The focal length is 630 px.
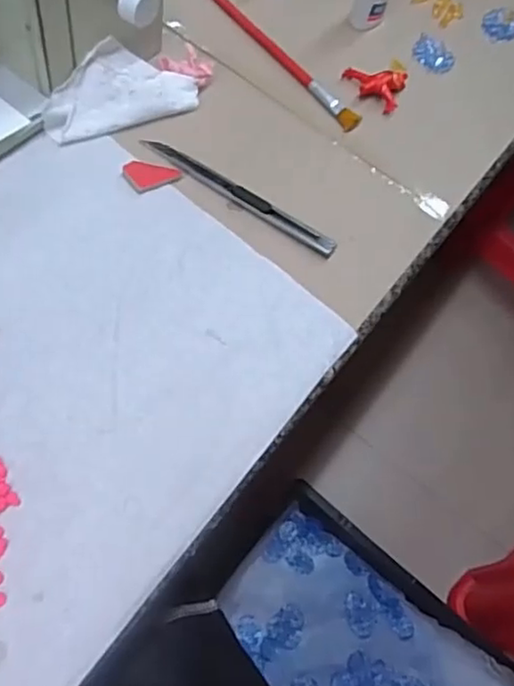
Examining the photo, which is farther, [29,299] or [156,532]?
[29,299]

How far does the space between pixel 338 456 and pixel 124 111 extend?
811 mm

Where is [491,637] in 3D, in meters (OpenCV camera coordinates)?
(0.348, 0.438, 0.965)

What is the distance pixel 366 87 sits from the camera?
47.1cm

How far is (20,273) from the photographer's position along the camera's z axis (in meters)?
0.360

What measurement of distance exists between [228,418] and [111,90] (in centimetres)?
23.6

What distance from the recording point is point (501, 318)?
1.232 m

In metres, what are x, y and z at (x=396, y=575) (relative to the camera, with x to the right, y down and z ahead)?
(0.211, 0.354, 0.979)

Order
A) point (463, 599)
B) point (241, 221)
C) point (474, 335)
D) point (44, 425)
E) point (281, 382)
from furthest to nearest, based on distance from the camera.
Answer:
point (474, 335) > point (463, 599) > point (241, 221) > point (281, 382) > point (44, 425)

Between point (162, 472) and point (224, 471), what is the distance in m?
0.032

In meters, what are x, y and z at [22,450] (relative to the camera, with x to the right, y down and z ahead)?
(-0.120, 0.055, 0.318)

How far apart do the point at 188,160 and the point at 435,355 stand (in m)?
0.887

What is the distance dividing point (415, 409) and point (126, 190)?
874 mm

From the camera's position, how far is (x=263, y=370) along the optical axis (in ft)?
1.184

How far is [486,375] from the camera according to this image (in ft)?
4.000

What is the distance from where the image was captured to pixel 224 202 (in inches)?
16.14

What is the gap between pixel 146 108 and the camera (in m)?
0.424

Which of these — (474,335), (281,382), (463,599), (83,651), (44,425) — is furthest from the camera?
(474,335)

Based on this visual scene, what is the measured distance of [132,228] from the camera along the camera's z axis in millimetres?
388

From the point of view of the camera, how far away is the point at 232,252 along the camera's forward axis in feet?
1.286

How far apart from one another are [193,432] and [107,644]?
0.108 metres

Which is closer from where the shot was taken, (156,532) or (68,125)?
(156,532)

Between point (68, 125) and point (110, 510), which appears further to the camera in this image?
point (68, 125)
